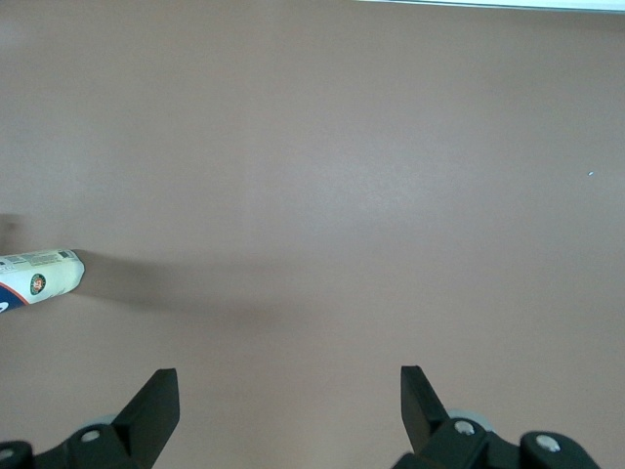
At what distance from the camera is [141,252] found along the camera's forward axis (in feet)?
2.031

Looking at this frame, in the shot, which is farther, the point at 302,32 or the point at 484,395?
the point at 484,395

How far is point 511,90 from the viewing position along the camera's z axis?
0.615 meters

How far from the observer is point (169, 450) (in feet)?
2.101

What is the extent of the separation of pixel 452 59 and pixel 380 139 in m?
0.175

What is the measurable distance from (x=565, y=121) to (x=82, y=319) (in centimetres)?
86.6

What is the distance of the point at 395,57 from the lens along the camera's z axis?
607 mm

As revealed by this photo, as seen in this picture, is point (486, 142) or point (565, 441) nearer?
point (565, 441)

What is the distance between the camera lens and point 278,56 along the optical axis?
0.603 meters

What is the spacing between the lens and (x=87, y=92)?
0.601 metres

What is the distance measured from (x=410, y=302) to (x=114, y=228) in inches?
19.86

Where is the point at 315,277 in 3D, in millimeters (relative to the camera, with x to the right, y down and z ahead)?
(2, 68, 629)

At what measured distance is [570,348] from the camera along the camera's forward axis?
64.4 centimetres

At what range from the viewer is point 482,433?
0.102 metres

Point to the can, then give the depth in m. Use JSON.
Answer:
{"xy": [39, 275], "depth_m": 0.486}

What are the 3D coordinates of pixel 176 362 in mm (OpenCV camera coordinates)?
(-233, 213, 632)

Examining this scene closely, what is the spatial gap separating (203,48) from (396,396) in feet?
2.158

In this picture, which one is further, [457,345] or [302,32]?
[457,345]
